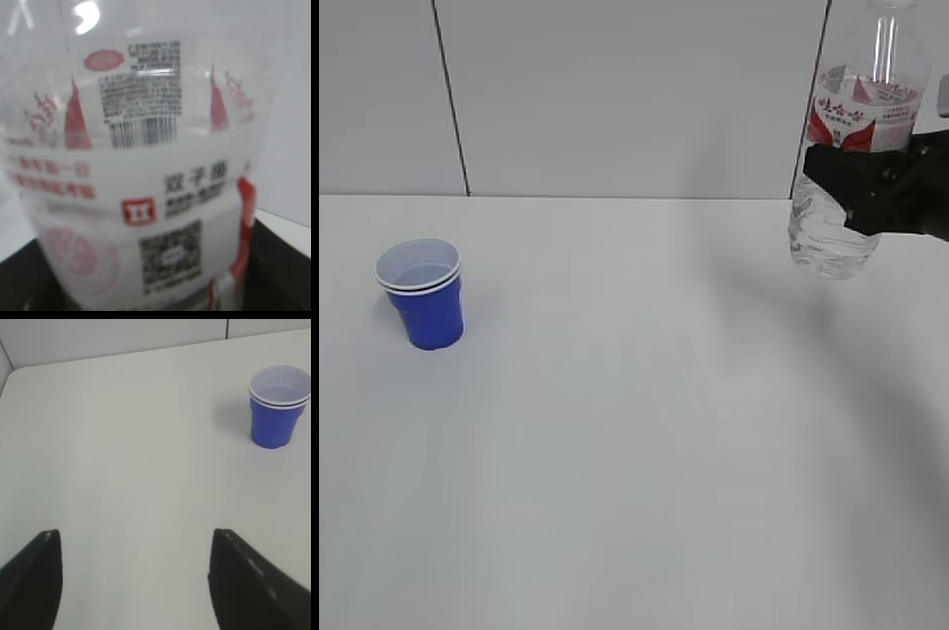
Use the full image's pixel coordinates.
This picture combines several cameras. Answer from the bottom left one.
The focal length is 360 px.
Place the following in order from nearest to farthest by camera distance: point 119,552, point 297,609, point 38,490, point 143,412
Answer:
point 297,609 → point 119,552 → point 38,490 → point 143,412

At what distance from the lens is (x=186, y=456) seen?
0.492 meters

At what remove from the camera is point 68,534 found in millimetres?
434

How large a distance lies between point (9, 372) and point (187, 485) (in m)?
0.433

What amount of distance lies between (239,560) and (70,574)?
0.338 m

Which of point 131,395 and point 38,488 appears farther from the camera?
point 131,395

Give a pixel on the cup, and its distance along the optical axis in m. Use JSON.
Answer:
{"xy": [276, 422], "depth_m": 0.440}

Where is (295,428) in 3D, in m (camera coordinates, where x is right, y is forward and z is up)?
(0.189, 0.503, 0.062)

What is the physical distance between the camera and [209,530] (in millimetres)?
421

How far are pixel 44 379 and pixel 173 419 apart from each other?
26.7cm

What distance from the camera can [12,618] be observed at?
0.075 metres

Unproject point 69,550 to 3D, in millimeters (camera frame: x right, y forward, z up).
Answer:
(-101, 420, -90)

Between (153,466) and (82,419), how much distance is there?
0.155 meters

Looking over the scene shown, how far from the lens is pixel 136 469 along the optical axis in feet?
1.600

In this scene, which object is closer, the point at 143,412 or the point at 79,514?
the point at 79,514

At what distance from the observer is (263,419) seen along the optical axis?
445 mm

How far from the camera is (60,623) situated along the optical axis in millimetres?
370

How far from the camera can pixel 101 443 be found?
0.524 metres
